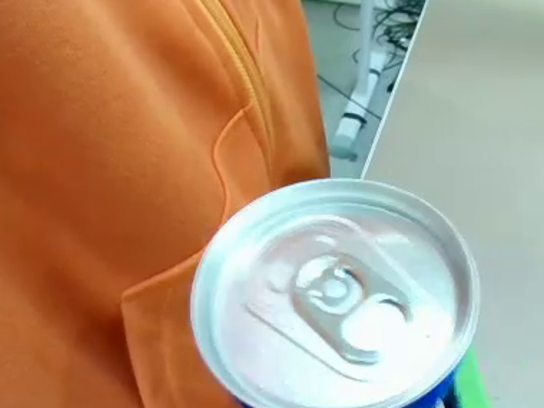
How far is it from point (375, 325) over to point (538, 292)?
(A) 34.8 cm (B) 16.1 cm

(B)

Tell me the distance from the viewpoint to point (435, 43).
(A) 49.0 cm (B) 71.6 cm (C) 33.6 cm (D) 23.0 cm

(C)

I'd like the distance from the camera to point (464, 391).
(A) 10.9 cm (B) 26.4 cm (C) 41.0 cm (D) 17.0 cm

(A)

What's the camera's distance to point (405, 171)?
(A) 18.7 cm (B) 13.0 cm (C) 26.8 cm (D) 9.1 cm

(C)

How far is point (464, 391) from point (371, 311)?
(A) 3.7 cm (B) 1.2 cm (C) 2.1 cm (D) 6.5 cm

(A)

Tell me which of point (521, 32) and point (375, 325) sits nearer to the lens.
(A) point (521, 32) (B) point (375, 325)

(B)

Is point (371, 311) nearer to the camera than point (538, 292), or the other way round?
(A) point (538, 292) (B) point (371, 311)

(B)

